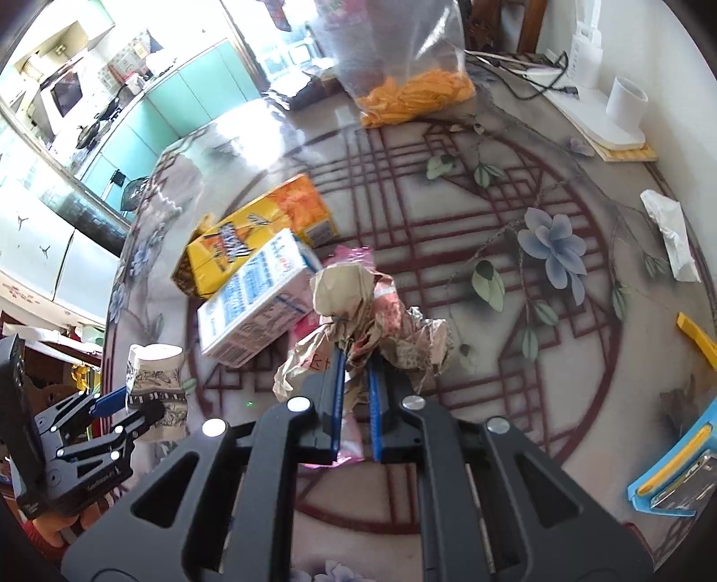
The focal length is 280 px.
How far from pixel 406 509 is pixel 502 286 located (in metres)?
0.19

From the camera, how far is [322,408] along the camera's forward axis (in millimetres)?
76

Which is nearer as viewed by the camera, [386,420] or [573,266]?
[386,420]

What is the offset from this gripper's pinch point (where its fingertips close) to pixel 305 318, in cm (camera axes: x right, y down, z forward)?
(-3.9, -0.9, 7.1)

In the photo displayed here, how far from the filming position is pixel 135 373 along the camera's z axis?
0.479 feet

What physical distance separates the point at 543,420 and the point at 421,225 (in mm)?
193

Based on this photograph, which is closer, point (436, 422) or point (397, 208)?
point (436, 422)

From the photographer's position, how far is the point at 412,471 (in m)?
0.16

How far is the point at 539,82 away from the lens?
0.875ft

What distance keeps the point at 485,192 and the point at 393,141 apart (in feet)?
0.41

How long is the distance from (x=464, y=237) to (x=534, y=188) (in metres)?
0.10

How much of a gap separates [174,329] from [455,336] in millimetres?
287

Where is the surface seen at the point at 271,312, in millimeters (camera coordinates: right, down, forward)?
(-59, 22, 184)

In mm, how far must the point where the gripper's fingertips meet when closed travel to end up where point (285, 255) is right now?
94

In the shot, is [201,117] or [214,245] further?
[201,117]

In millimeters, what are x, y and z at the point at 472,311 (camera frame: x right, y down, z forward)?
(88, 23, 196)

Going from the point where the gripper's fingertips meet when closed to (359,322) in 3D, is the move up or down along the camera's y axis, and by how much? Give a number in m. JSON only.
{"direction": "up", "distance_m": 0.020}

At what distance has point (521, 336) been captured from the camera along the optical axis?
179 millimetres

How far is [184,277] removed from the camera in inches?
10.46

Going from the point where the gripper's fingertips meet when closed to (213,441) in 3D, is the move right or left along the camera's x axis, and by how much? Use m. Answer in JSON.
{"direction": "left", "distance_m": 0.038}

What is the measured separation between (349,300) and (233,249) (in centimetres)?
15.0

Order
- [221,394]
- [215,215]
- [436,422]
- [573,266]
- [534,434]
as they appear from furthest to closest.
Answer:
[215,215], [221,394], [573,266], [534,434], [436,422]

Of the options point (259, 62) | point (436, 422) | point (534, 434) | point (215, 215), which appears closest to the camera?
point (436, 422)

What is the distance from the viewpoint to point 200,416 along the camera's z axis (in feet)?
0.70

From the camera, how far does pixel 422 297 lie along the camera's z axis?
0.21 meters

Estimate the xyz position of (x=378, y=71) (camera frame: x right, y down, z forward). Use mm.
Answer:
(25, -242, 251)

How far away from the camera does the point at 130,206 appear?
4.550 feet
